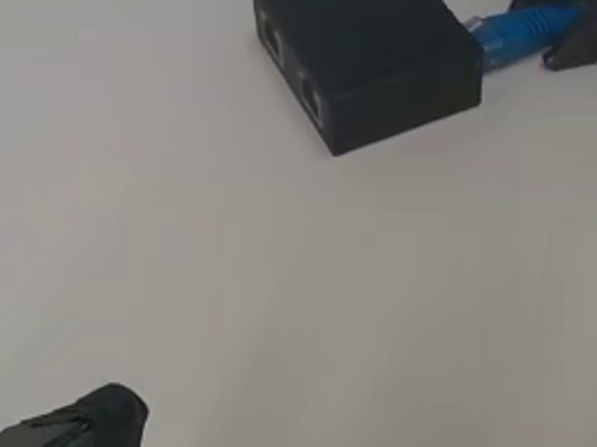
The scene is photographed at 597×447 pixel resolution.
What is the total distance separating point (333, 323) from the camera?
0.680ft

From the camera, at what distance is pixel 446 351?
19.9cm

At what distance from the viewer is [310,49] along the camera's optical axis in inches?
9.72

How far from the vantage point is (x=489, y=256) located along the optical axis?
0.215 metres

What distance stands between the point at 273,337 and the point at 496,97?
96 millimetres

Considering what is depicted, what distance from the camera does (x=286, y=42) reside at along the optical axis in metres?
0.252

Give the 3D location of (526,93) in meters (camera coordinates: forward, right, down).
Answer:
(0.252, 0.063, -0.035)

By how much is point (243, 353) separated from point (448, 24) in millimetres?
107

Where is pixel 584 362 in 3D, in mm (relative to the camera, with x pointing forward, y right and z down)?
(192, 62, 30)

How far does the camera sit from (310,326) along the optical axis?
207 millimetres

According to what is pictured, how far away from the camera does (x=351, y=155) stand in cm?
24.4

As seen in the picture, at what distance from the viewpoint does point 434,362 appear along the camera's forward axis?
0.647 feet

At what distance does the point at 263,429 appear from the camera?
19.1cm

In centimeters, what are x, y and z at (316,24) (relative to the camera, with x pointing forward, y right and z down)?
(25.4, 0.5, -5.3)
